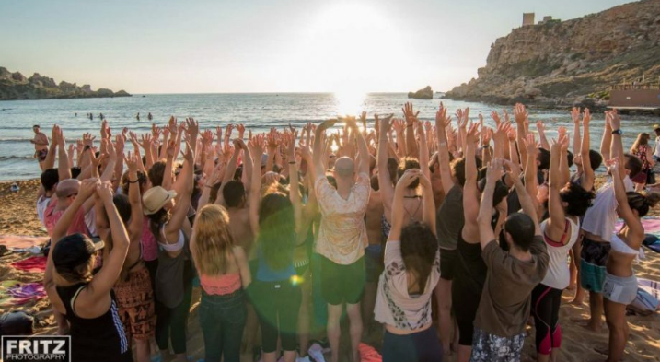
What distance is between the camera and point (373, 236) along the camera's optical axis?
481cm

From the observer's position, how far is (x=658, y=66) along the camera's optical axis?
165 ft

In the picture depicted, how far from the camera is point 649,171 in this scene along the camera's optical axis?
10.6 meters

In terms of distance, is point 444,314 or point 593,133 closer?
point 444,314

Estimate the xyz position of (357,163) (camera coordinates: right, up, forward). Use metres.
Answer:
(0.38, 0.24, 5.13)

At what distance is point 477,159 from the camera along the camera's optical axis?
5752 mm

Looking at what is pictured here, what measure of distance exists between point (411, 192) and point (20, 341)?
449 centimetres

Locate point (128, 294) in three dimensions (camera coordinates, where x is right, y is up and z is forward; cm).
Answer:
(-202, -113, 373)

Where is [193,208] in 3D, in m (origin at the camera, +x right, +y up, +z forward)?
(-2.01, -0.41, 5.50)

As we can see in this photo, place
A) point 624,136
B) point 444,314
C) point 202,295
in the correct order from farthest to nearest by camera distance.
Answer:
point 624,136 → point 444,314 → point 202,295

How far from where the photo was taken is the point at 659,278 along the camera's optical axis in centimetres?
647

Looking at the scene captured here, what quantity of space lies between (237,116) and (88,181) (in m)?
60.1

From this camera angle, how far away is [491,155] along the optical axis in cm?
684

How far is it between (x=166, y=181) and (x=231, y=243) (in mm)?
1697

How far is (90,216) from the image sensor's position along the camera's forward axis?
14.1 ft

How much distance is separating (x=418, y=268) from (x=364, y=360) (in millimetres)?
2002

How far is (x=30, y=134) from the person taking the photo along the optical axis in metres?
32.8

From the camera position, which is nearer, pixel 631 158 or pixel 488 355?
pixel 488 355

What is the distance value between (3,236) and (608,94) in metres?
57.3

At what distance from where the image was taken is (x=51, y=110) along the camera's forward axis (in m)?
74.7

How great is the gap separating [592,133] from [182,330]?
29729mm

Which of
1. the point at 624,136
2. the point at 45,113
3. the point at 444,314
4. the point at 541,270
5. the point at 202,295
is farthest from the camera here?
the point at 45,113

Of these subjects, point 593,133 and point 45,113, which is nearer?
point 593,133
